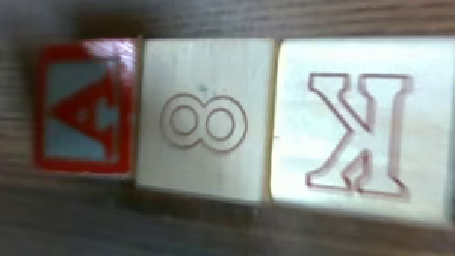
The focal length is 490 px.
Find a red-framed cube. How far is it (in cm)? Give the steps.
Location: (85, 68)
Endpoints: (81, 173), (90, 41)
Apparent span = √((90 − 81)² + (173 − 41)²) = 132 px
Real span ≈ 2.9 cm
Distance = focal length × real span / apparent span = 490 × 2.9 / 132 = 10.8 cm
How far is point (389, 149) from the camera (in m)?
0.078
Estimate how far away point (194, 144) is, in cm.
9.5
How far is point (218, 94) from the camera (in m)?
0.092
